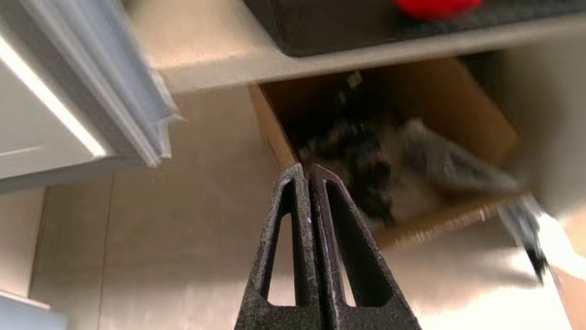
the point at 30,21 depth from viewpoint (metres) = 0.26
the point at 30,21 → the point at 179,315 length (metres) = 1.10
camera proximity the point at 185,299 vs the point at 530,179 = point at 530,179
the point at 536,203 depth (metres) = 1.07
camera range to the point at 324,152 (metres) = 1.33
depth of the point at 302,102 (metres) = 1.31
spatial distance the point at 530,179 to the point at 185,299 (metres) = 1.00
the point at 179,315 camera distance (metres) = 1.21
